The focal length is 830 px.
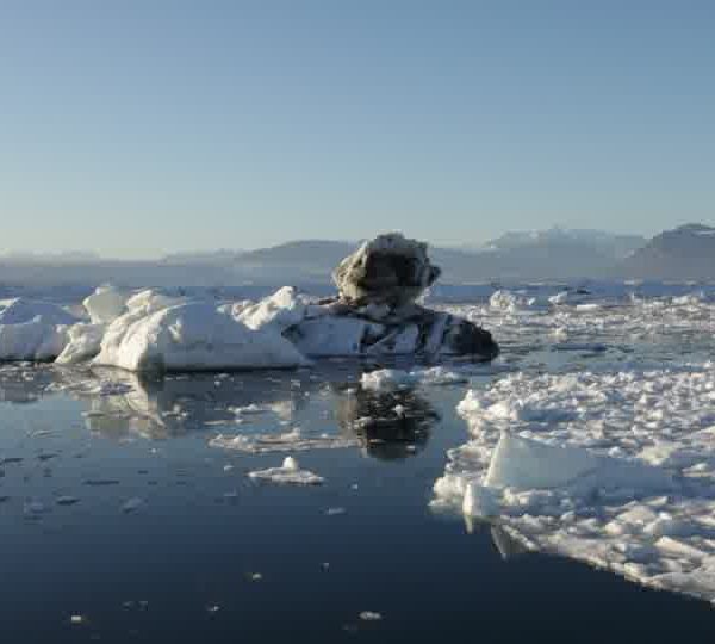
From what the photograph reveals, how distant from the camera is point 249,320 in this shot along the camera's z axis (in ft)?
61.5

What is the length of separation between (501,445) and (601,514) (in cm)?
96

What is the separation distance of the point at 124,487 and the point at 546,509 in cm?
346

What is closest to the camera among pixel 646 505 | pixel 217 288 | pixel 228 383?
pixel 646 505

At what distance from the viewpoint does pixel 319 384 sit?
13672 millimetres

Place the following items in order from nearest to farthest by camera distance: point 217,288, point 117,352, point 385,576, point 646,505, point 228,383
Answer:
1. point 385,576
2. point 646,505
3. point 228,383
4. point 117,352
5. point 217,288

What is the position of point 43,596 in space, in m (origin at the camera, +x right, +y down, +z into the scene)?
(-1.80, 1.58, 4.74)

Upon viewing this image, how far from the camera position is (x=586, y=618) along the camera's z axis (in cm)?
434

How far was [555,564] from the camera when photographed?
5066mm

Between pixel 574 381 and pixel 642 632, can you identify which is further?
pixel 574 381

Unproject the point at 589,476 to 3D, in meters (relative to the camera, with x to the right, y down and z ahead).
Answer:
(1.81, 1.20, 6.44)

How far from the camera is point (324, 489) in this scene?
6852 millimetres

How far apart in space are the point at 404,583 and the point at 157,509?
2.30 m

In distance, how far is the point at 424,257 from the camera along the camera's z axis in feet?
66.4

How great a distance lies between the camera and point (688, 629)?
164 inches

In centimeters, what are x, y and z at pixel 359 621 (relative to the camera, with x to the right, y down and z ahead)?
(1, 158, 437)

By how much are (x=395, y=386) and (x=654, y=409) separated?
432cm

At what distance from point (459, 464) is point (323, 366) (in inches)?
360

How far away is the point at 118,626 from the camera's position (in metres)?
4.32

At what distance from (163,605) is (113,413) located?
21.1ft

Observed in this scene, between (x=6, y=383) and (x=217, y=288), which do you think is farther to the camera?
(x=217, y=288)

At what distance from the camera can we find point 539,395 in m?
11.1

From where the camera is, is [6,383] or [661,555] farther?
[6,383]
